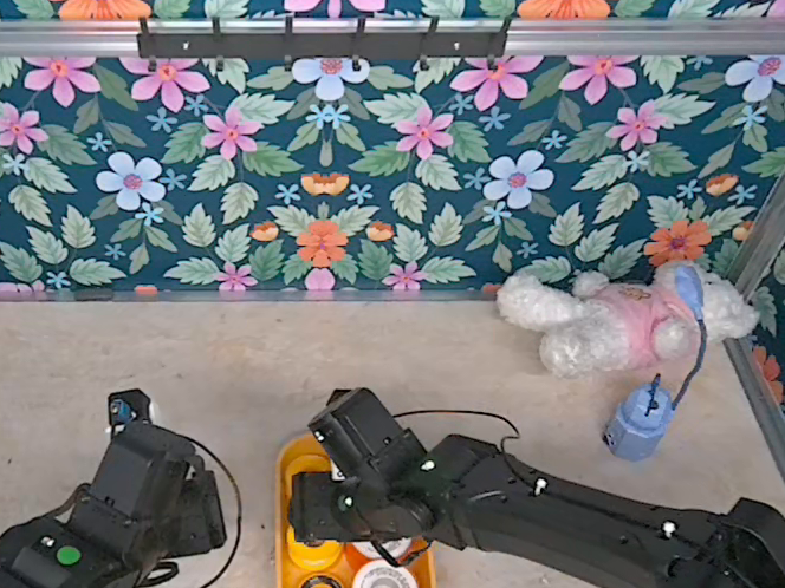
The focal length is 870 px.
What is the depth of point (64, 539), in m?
0.590
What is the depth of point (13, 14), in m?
0.943
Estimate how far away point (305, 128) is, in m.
1.061
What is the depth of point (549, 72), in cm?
100.3
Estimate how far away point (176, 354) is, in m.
1.169
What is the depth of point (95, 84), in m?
1.009
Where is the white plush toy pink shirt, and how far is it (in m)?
(590, 326), 1.057 m
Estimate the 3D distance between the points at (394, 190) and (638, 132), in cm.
30.5
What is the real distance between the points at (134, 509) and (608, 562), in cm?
31.8
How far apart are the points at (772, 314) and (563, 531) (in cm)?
80.9
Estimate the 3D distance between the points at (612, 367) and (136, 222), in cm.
64.7
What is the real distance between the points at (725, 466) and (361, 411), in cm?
59.4
